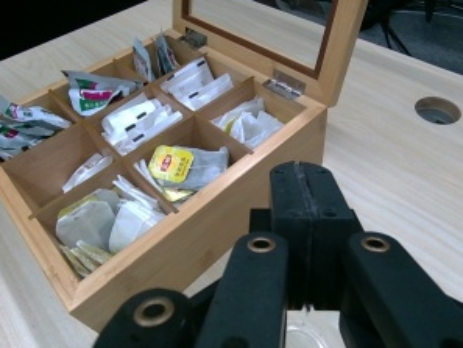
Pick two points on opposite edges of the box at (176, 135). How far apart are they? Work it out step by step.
True size ≈ 27.9 cm
Edge pixels: (25, 240), (363, 8)
Size in pixels = √((363 - 25)² + (240 - 8)²) = 410 px
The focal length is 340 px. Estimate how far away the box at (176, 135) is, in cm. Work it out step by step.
Depth = focal length · true size / size in pixels = 340 · 27.9 / 410 = 23.1 cm
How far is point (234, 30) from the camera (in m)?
0.346
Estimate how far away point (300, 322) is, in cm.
24.2
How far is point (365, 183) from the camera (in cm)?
32.3
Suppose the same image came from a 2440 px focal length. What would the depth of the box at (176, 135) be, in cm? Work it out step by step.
Depth = focal length · true size / size in pixels = 2440 · 27.9 / 410 = 166.0 cm
